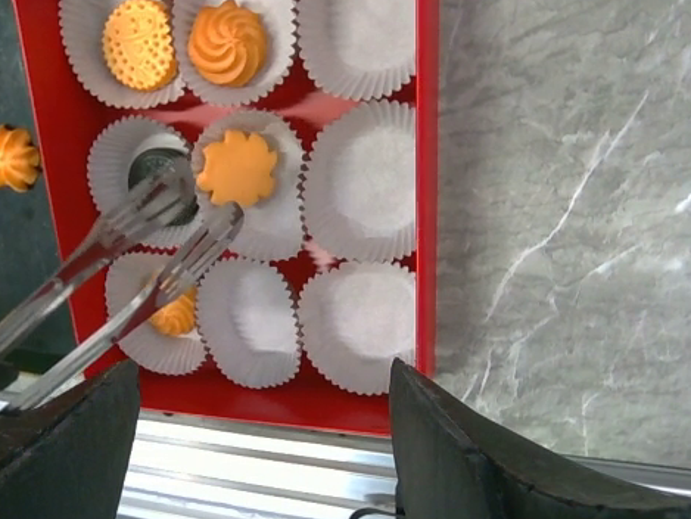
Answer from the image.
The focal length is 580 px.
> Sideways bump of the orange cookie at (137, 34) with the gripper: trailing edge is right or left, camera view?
right
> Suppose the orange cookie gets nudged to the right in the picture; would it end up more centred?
yes
